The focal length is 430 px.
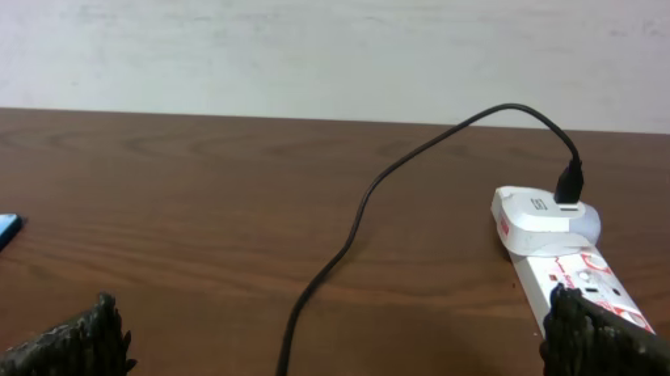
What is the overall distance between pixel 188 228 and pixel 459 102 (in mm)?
404

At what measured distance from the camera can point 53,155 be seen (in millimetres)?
540

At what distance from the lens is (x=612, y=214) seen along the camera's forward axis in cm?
41.9

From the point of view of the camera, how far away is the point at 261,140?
570 mm

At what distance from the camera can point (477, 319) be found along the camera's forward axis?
12.22 inches

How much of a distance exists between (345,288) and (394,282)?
0.04 metres

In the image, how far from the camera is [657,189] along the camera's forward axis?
1.498ft

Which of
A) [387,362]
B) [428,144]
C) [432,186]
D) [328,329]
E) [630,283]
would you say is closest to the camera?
[387,362]

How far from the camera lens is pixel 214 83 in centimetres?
60.9

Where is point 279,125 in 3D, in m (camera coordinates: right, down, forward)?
(-0.079, -0.091, 0.612)

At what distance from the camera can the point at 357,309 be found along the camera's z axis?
320 mm

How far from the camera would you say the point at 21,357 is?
2.73 inches

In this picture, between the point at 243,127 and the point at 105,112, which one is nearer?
the point at 243,127

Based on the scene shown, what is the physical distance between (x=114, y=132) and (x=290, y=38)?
0.929 ft

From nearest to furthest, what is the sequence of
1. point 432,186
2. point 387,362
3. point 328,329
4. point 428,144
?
point 387,362
point 328,329
point 432,186
point 428,144

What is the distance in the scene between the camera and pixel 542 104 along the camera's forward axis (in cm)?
59.2

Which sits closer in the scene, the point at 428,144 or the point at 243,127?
the point at 428,144

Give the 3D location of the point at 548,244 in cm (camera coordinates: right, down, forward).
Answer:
(16.5, 4.3, 32.9)

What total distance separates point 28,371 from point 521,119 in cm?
63.3

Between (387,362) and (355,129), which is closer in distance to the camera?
(387,362)

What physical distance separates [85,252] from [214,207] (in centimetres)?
12.3

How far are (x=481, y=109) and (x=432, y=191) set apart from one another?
21.2cm

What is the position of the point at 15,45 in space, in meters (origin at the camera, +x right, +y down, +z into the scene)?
(-0.465, -0.208, 0.602)
